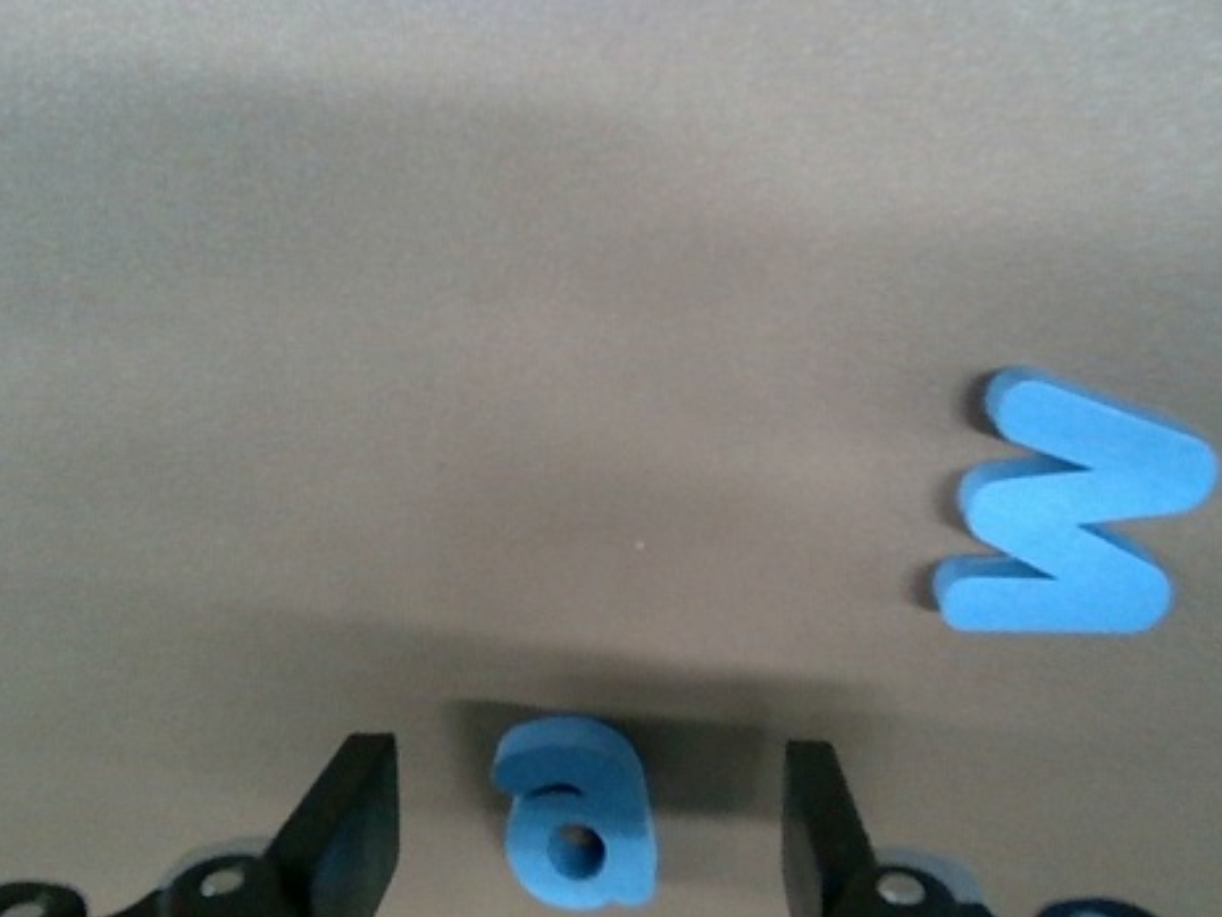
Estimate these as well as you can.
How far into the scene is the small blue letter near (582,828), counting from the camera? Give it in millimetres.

about 172 mm

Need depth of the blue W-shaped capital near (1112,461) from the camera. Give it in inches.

about 5.4 in

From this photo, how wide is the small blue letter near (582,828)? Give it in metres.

about 0.023 m

